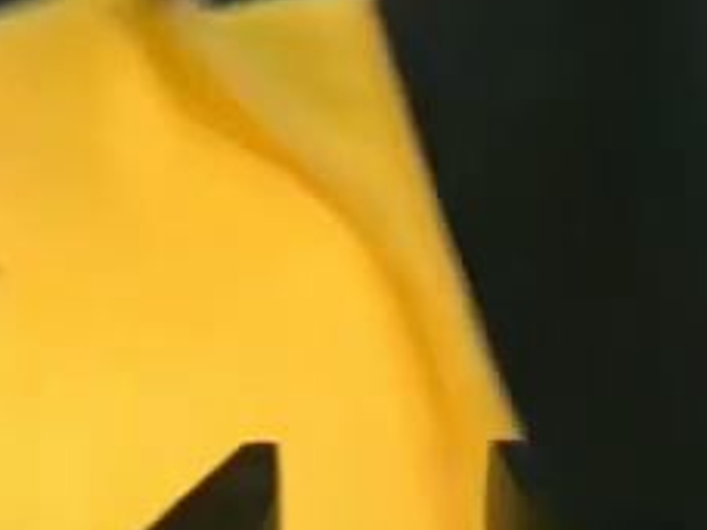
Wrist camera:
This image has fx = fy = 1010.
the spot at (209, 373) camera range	0.208 m
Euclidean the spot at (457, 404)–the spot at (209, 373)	0.052 m
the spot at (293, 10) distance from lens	0.261 m
